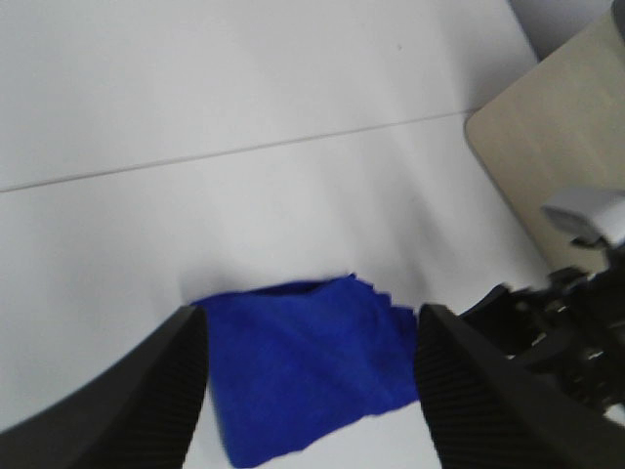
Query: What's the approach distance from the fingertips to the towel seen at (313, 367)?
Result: Looks like 7.1 inches.
